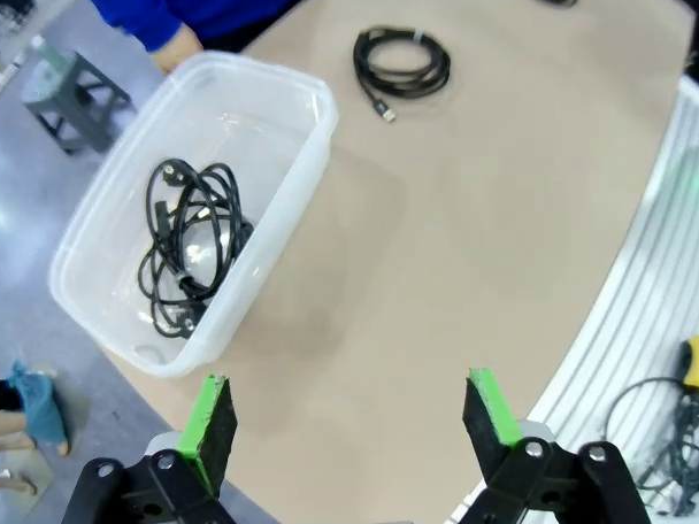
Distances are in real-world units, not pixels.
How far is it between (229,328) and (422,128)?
13.15 inches

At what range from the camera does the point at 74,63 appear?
51.01 inches

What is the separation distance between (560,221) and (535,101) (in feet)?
0.589

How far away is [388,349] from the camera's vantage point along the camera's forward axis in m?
0.433

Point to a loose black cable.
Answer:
(191, 249)

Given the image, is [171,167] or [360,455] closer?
[360,455]

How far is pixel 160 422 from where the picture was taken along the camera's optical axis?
1.296 m

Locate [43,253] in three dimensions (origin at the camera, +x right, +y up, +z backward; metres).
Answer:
(-1.385, 0.050, -1.527)

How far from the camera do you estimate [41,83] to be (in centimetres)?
126.6

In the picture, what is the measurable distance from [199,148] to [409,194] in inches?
10.83

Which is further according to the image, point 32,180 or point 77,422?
point 32,180

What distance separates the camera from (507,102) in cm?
50.9

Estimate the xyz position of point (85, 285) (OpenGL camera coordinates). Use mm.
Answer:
(-299, -25, -406)

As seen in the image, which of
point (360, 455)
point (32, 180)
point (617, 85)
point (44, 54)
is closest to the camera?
point (360, 455)

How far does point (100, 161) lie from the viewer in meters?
1.626

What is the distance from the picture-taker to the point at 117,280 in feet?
1.507

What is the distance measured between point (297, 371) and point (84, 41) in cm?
267.0

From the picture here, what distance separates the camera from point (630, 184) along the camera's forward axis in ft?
1.516
